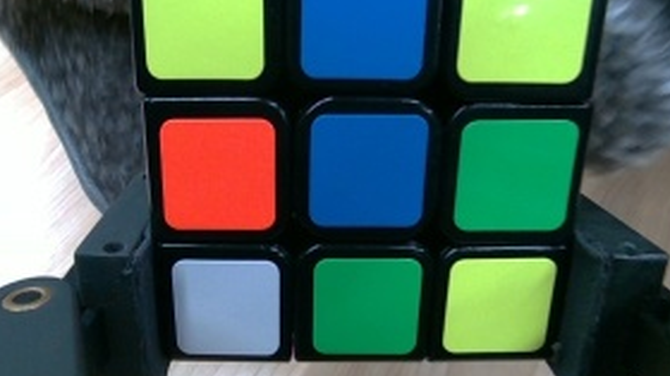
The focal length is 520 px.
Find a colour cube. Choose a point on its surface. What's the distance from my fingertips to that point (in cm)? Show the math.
Where the fingertips would meet: pixel (336, 221), depth: about 11.2 cm
Colour cube: pixel (364, 63), depth: about 7.1 cm
Ahead = object depth - fingertip depth = 7.1 - 11.2 = -4.1 cm
Right of the fingertips: about 0.0 cm
Down from the fingertips: about -2.4 cm
Total distance = sqrt(ahead^2 + right^2 + down^2) = sqrt((-4.1)^2 + 0.0^2 + (-2.4)^2) = 4.8 cm
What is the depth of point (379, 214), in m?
0.08
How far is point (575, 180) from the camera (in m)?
0.07
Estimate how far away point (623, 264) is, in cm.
7.1
